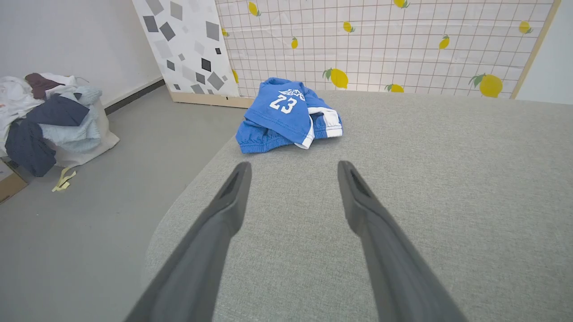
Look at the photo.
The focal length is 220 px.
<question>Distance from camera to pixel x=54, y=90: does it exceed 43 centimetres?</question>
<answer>yes</answer>
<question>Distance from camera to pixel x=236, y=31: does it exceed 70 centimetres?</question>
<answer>yes</answer>
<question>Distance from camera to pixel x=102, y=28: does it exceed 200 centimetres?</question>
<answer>no</answer>
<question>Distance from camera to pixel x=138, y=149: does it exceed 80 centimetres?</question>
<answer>yes</answer>
